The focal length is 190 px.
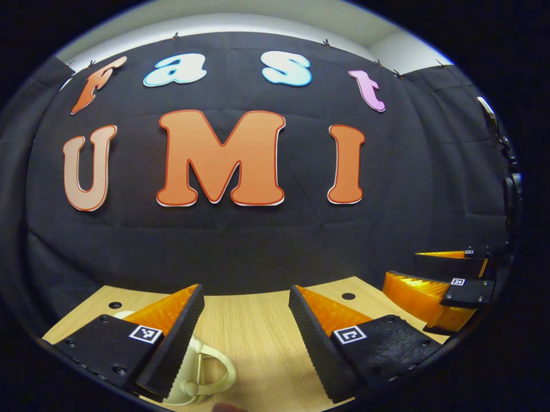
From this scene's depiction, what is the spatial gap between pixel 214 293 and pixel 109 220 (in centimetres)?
47.3

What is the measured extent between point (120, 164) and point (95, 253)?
399 millimetres

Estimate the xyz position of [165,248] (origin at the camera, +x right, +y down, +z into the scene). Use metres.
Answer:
(-0.339, 0.153, 0.487)

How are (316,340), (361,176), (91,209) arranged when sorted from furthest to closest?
(361,176)
(91,209)
(316,340)

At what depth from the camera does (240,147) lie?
494mm

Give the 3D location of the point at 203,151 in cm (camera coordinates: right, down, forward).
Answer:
(-19.6, -17.8, 46.8)

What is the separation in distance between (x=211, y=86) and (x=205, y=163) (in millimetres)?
305

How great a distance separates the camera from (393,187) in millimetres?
704

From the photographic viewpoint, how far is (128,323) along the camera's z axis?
0.053 m

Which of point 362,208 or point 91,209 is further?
point 362,208

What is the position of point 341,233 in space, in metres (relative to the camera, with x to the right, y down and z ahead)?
(0.254, 0.117, 0.658)

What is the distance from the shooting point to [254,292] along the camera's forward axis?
609mm

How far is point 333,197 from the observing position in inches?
23.83

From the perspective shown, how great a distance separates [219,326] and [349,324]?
21.42 inches

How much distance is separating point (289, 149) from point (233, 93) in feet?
0.891

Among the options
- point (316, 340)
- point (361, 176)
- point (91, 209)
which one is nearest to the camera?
point (316, 340)

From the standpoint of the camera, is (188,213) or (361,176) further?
(361,176)

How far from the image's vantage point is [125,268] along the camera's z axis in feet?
1.494

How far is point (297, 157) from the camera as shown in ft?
1.803

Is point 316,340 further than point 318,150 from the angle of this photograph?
No

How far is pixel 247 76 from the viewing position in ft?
1.522

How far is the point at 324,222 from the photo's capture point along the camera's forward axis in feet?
2.061

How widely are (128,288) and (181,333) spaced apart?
2.312ft
